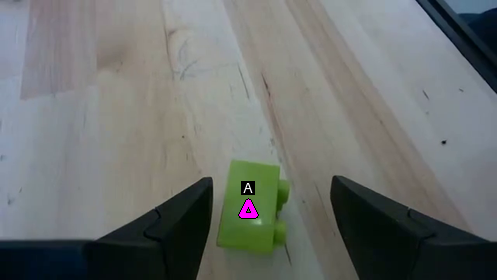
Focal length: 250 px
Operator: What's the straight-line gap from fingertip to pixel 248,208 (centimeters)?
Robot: 2 cm
